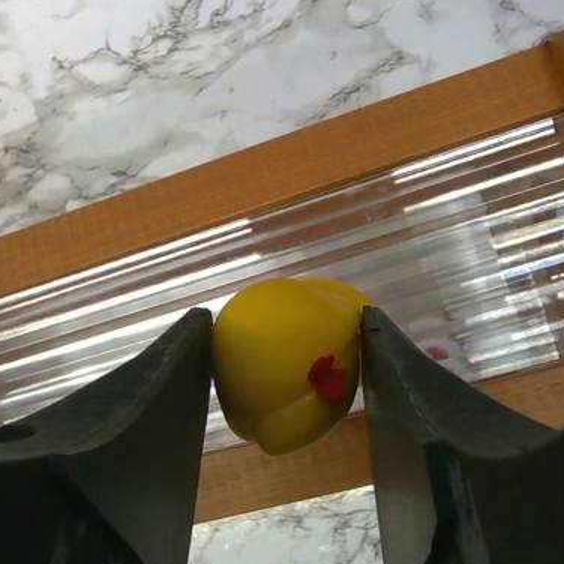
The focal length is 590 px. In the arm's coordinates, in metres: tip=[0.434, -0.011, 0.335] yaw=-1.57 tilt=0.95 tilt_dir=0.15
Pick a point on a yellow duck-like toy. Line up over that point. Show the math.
Yellow duck-like toy: pixel (287, 332)
Where the gripper would land: (286, 319)
Error right in the image: about 0.006 m
Error up in the image: about -0.002 m
Image right, in the arm's axes = (cos(yaw), sin(yaw)) = (cos(-1.57), sin(-1.57)) = (0.001, -1.000)
Image up, in the arm's axes = (-sin(yaw), cos(yaw)) = (1.000, 0.001)
Move = error right * image right + error up * image up = 0.006 * (0.001, -1.000) + (-0.002) * (1.000, 0.001) = (-0.002, -0.006) m
Goal = tip + move = (0.434, -0.011) + (-0.002, -0.006) = (0.432, -0.017) m
Length of the move = sqrt((-0.002)^2 + (-0.006)^2) = 0.006 m
Lined up to begin with (within 0.02 m)? 0.006 < 0.02, so yes
